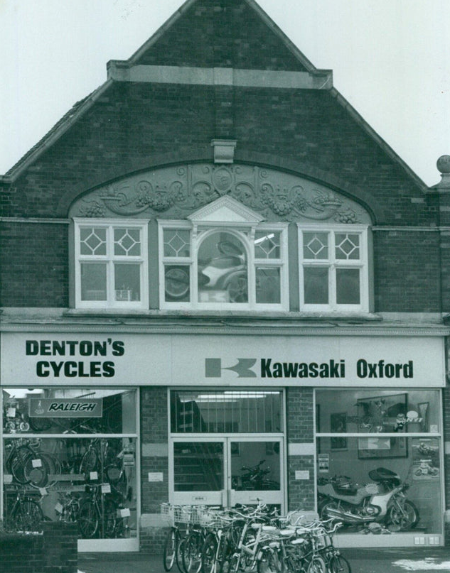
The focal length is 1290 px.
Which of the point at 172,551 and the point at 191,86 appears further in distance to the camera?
the point at 191,86

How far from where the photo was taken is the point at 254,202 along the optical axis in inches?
1025

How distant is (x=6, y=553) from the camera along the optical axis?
17.8 meters

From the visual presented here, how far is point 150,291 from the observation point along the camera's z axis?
2538 cm

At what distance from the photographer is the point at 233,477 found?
25378 mm

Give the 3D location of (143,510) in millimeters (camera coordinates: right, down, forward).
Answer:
(-1568, 4295, 24714)

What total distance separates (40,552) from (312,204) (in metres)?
10.9

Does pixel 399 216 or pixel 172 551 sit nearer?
pixel 172 551

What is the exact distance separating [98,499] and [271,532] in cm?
619

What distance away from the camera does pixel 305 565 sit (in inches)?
753

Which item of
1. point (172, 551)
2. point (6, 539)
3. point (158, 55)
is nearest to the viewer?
point (6, 539)

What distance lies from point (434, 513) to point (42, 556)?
421 inches

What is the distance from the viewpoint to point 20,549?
17847 mm

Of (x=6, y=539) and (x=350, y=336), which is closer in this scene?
(x=6, y=539)

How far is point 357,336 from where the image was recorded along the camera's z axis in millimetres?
26138

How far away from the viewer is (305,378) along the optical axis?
2579 centimetres

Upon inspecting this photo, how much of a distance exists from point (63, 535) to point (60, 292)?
25.3ft

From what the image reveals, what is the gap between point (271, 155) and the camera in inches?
1030

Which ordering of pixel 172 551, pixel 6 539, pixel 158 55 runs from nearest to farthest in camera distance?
pixel 6 539 < pixel 172 551 < pixel 158 55

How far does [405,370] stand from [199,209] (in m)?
5.33

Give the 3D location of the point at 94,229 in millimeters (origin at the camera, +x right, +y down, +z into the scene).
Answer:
(-2579, -1121, 25334)

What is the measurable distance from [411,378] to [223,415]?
3949 mm

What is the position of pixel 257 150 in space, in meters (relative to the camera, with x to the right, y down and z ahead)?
(0.67, -2.76, 26.14)
